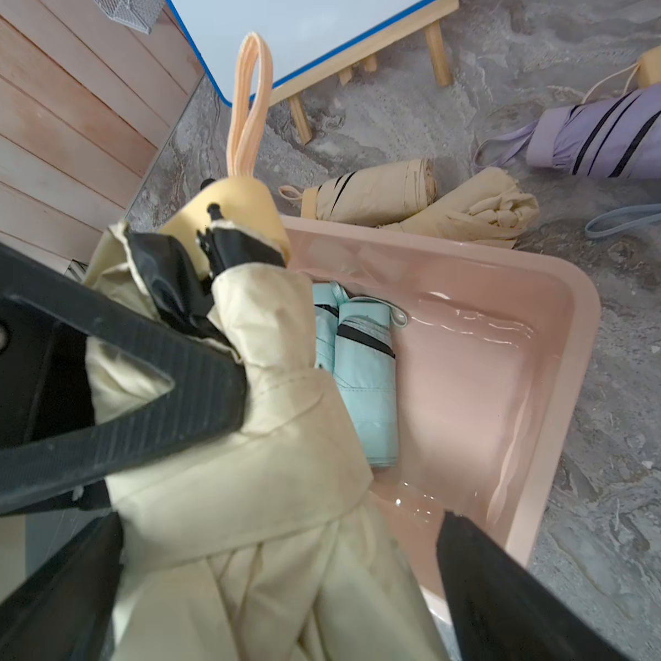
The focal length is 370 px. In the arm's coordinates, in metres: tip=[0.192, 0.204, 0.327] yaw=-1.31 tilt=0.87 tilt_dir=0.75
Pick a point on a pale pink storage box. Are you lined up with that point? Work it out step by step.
Pale pink storage box: pixel (577, 298)
Spot straight below the gripper: (285, 536)
Error right in the image ≈ 0.101 m
Error up in the image ≈ 0.099 m
Image right, in the arm's axes = (cos(yaw), sin(yaw)) = (cos(-1.31), sin(-1.31)) = (0.258, -0.966)
Image up, in the arm's axes = (-sin(yaw), cos(yaw)) = (0.966, 0.258)
Move = error right × image right + error up × image up = 0.101 × (0.258, -0.966) + 0.099 × (0.966, 0.258) = (0.122, -0.072) m
Target = tip + move = (0.192, 0.204) + (0.122, -0.072) = (0.314, 0.132) m
Distance to move = √(0.122² + (-0.072)²) = 0.142 m
Lined up (within 0.02 m)? 0.142 ≥ 0.02, so no
